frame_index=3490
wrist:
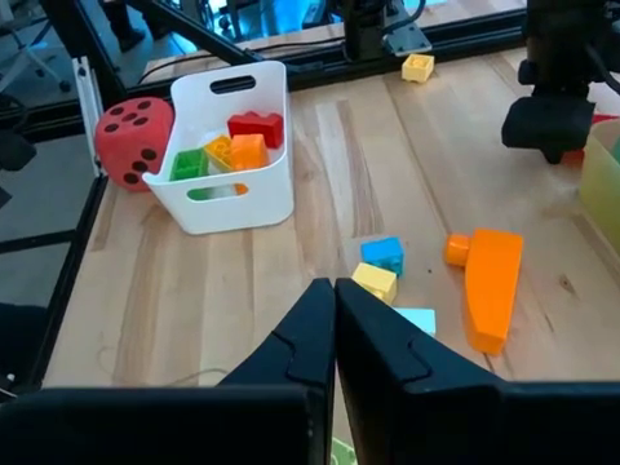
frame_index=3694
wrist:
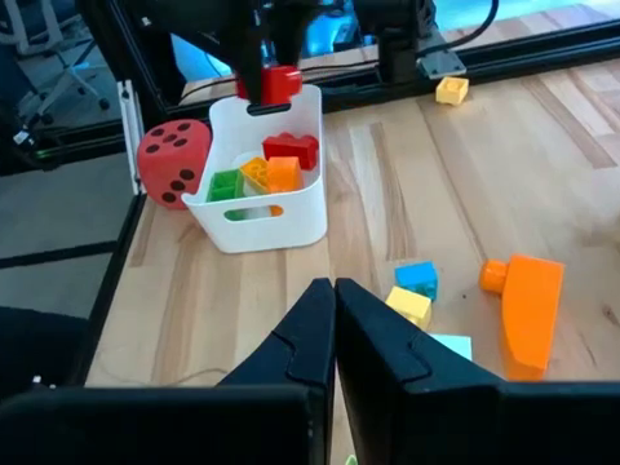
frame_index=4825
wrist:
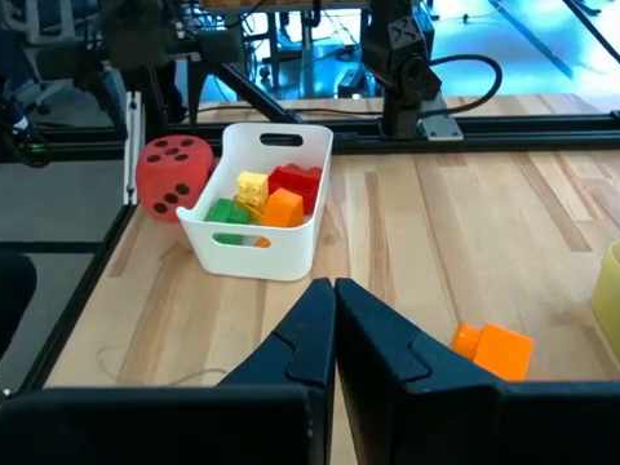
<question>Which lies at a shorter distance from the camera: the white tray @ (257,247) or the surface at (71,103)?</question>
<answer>white tray @ (257,247)</answer>
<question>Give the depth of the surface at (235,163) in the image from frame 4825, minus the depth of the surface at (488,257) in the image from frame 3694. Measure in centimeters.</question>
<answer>17.0</answer>
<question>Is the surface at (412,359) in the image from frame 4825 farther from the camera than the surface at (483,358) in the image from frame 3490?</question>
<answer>Nope</answer>
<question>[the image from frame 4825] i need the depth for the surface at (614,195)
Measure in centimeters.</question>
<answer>52.9</answer>
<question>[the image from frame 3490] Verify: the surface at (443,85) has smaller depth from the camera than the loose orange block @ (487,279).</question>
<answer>Nope</answer>
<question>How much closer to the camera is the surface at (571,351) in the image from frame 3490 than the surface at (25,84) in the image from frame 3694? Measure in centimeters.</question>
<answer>249.5</answer>
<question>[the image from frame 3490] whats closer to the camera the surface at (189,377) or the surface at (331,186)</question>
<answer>surface at (189,377)</answer>
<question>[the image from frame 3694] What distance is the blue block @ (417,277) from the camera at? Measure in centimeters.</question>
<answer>35.0</answer>
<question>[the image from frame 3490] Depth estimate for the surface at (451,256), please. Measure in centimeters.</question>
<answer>35.6</answer>
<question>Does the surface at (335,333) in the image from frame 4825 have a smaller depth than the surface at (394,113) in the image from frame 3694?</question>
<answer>Yep</answer>
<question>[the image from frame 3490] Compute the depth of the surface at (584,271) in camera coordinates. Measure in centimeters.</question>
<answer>34.8</answer>
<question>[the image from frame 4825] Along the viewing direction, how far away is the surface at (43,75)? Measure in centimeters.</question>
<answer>38.0</answer>
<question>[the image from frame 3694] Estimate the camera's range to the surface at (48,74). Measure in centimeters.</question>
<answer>300.4</answer>
